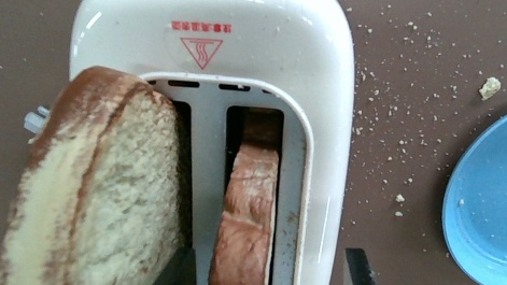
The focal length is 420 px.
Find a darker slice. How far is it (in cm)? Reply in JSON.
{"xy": [242, 246], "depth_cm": 13.6}
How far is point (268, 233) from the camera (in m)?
0.144
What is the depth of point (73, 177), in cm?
10.5
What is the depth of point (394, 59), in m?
0.335
